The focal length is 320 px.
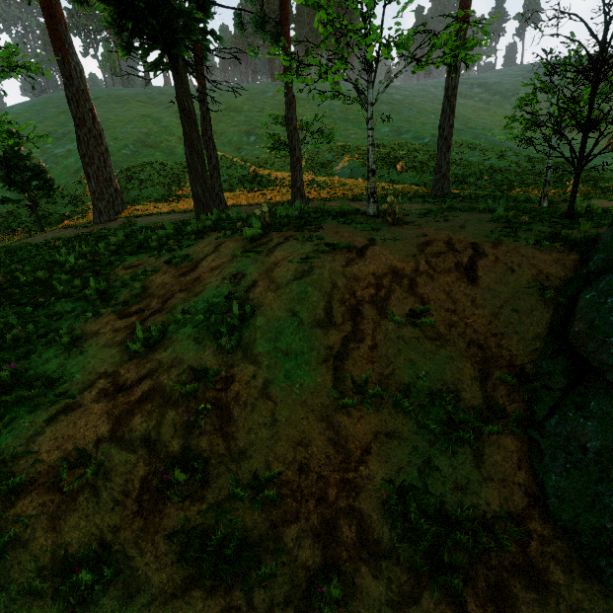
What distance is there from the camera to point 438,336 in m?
5.49

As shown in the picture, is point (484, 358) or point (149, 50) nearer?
point (484, 358)

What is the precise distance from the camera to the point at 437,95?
245 feet

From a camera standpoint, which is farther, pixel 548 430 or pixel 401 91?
pixel 401 91

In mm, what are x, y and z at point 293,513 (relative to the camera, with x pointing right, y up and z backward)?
(-182, -3023, -4626)

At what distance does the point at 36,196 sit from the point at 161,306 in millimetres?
31607

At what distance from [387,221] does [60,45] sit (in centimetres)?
1810

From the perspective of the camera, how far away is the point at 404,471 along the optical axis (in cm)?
477

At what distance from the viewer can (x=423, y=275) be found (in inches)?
241

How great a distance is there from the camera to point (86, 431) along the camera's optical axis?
4.83 m

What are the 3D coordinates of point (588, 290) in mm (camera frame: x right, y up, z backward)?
(4579, 257, -5075)

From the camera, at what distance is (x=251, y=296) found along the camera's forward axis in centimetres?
609

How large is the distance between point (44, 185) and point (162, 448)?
23.0m

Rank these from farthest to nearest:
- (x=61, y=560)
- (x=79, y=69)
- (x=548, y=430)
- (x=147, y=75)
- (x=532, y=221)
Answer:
(x=147, y=75)
(x=79, y=69)
(x=532, y=221)
(x=548, y=430)
(x=61, y=560)

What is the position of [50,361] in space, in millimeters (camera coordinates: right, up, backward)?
(-4998, -1080, -6234)

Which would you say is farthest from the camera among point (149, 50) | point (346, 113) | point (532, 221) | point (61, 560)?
point (346, 113)

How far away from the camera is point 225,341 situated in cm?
532

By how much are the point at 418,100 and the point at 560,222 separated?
77.3m

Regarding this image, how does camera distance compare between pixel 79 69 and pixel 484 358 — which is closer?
pixel 484 358

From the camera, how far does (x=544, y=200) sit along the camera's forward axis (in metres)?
12.9

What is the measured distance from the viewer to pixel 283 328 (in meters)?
5.52

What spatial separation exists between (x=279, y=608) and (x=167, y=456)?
2.39 metres

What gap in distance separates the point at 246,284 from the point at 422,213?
6837mm
